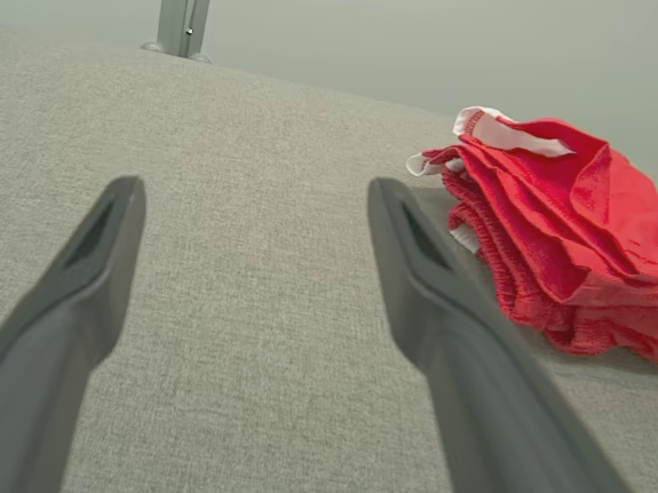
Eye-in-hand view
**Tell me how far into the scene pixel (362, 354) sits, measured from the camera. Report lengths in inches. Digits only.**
10.3

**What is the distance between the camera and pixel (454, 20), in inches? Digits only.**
28.5

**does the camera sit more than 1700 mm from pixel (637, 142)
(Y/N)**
N

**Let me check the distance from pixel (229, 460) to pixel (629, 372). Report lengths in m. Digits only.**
0.202

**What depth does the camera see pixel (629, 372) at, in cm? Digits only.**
30.1

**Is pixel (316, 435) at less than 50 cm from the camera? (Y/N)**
Y

